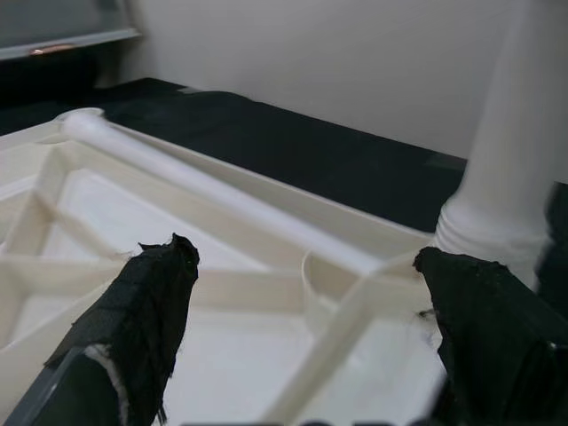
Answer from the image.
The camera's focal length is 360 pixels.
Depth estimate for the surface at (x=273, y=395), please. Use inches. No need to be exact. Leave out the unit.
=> 6
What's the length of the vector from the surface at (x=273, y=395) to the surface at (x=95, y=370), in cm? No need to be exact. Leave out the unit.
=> 12
